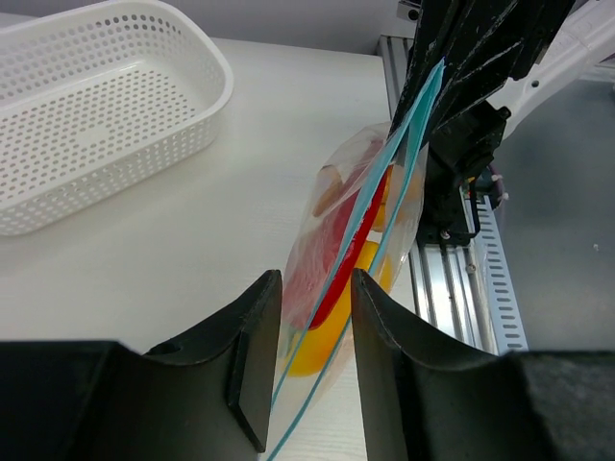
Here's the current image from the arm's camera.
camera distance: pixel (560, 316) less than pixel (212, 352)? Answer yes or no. no
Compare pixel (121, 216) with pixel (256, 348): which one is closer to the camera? pixel (256, 348)
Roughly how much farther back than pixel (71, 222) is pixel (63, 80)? about 7.8 centimeters
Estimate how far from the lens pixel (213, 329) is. about 8.7 centimeters
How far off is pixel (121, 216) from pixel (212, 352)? about 43.0 centimeters
